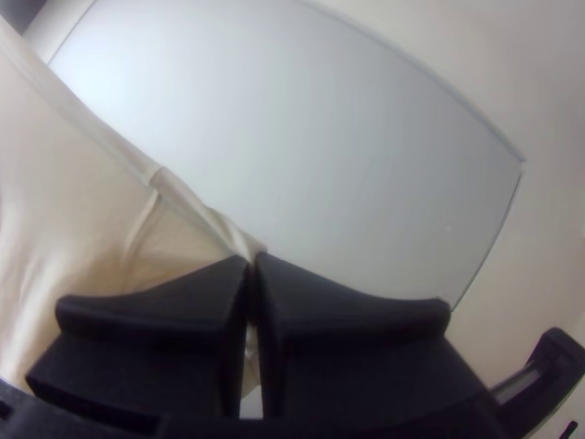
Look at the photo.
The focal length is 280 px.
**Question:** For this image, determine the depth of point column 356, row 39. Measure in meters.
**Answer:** 0.249 meters

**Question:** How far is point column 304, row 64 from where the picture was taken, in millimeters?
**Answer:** 251 millimeters

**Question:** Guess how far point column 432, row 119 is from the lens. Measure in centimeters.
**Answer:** 24.9 centimeters

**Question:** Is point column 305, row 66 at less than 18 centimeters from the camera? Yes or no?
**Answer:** No

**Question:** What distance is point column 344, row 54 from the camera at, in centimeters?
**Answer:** 25.0 centimeters

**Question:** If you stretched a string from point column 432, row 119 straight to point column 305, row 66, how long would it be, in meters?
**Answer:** 0.142 meters

